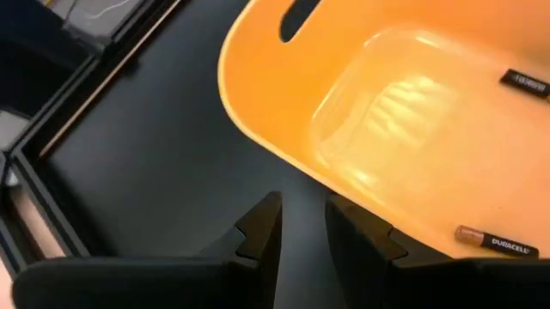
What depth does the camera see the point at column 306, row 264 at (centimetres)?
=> Roughly 22.7 centimetres.
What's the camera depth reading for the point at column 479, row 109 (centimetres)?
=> Depth: 22.0 centimetres.
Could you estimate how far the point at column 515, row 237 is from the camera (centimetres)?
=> 19.1 centimetres or so.
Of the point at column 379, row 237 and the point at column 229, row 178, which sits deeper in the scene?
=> The point at column 229, row 178 lies farther out.
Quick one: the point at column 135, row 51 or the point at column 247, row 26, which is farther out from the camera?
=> The point at column 135, row 51 is further away.
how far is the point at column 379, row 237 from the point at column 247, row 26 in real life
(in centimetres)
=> About 14.2 centimetres, straight-line.
